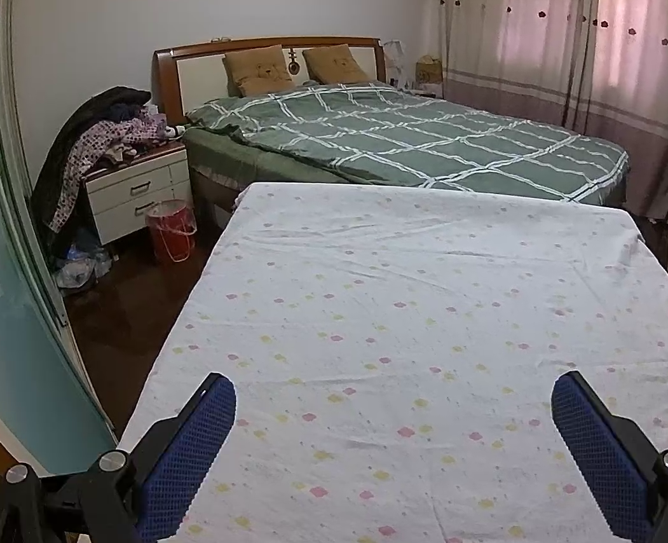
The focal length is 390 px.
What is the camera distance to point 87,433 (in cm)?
76.4

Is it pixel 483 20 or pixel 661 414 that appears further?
pixel 483 20

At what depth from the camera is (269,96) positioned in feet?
6.936

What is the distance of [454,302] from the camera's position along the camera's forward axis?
37.8 centimetres

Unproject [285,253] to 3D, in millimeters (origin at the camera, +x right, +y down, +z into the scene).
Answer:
(-58, -21, 463)

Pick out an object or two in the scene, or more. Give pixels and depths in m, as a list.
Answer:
- table (424, 330): 0.347 m
- red bucket (173, 230): 1.804 m
- green checked bed (405, 138): 1.671 m

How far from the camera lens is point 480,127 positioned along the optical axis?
1.953 meters

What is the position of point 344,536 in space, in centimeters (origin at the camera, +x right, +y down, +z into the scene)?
(0.1, 15.7, 19.4)

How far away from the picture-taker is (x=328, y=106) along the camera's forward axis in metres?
2.229

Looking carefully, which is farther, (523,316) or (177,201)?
(177,201)

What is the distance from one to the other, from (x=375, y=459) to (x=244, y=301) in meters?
0.209

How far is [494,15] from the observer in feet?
8.792

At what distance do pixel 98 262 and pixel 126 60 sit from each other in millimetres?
1161

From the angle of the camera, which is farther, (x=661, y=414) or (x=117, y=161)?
(x=117, y=161)

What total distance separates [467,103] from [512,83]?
0.471 m

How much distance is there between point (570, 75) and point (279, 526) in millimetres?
3398

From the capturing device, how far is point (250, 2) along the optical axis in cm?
212.7

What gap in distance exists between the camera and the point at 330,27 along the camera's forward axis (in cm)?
261.8
